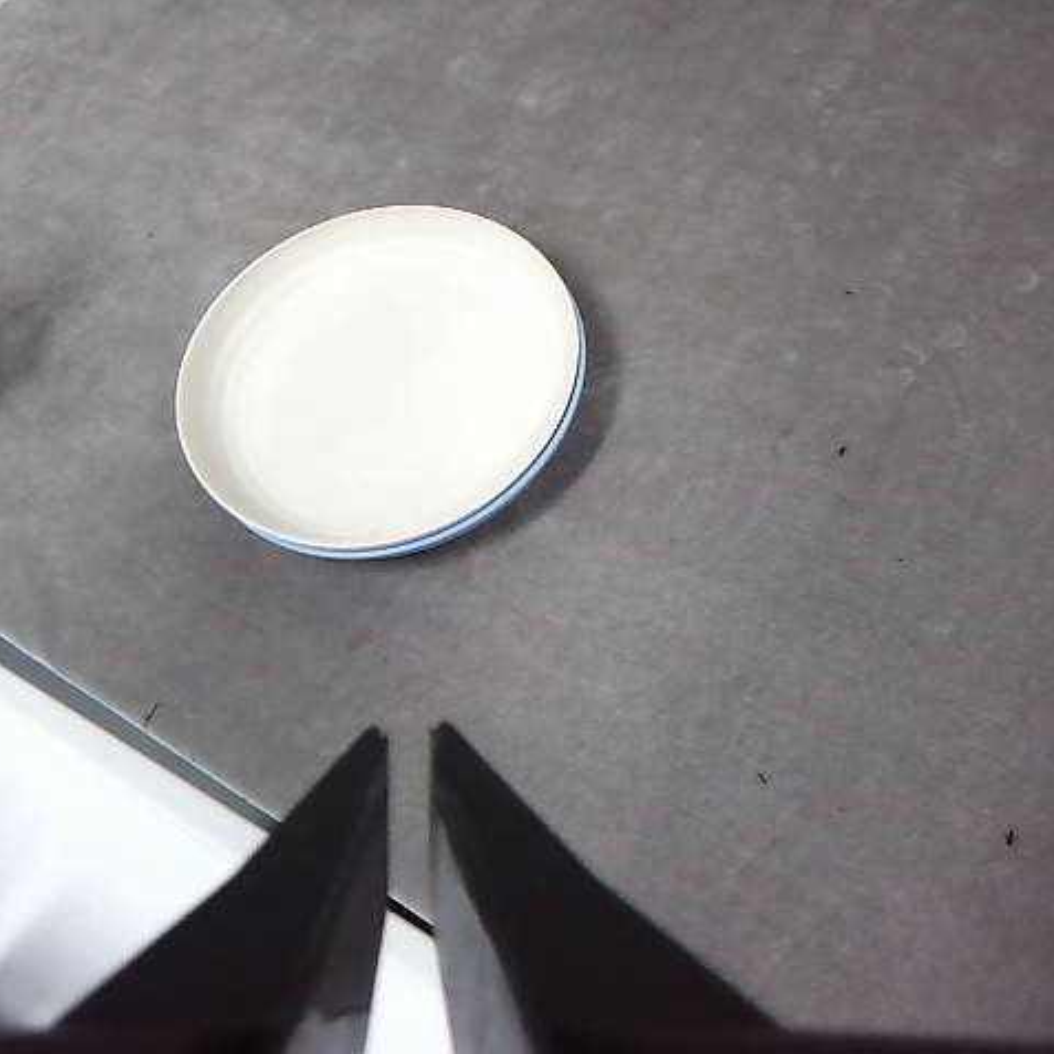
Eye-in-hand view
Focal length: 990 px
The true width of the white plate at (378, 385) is 198 mm.
